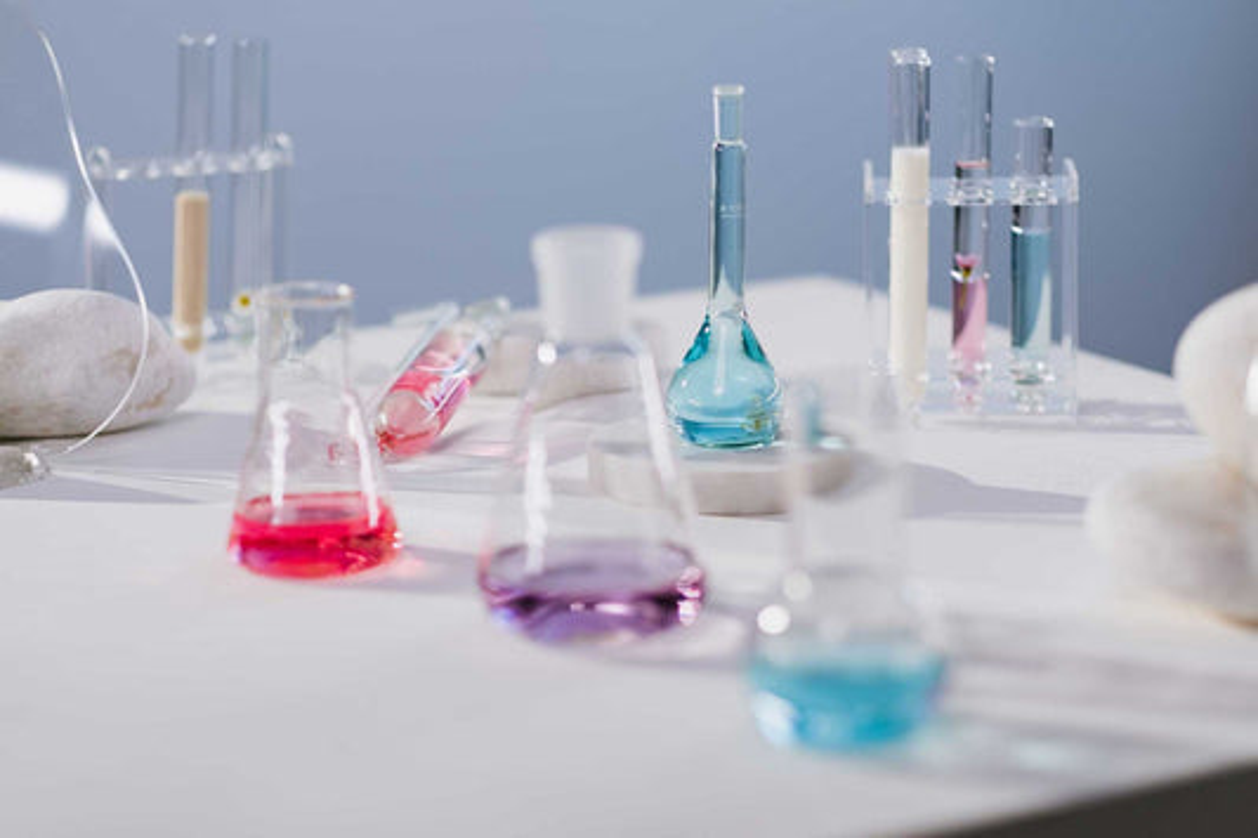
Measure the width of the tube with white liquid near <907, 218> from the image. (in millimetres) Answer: 15 mm
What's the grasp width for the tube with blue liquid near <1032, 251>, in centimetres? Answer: 1.8 cm
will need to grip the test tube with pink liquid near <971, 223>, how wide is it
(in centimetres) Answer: 1.6 cm
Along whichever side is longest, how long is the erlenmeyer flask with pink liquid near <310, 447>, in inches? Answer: 4.1 in
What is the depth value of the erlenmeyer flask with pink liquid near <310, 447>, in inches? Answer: 37.6 in
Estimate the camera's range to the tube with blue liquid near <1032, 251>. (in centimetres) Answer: 120.2 cm
